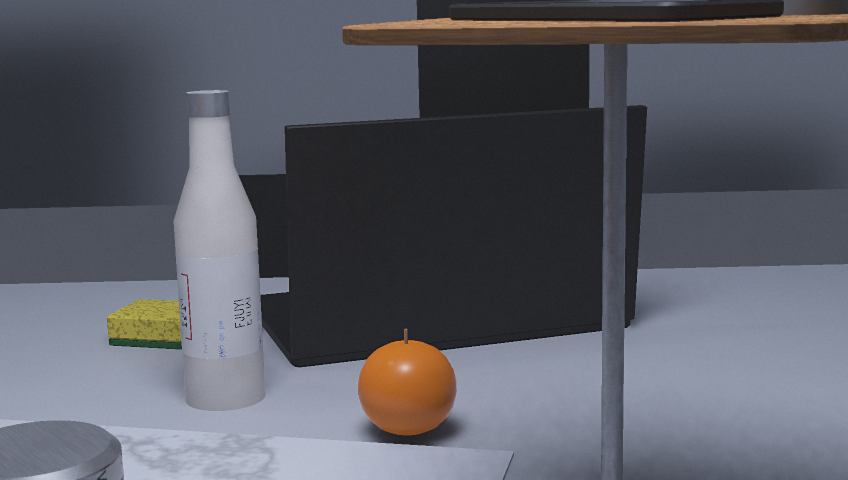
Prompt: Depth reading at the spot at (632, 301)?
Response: About 105.8 centimetres

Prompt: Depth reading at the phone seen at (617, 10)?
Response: About 50.3 centimetres

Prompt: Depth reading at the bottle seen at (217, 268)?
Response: About 85.6 centimetres

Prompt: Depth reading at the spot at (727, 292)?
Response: About 118.2 centimetres

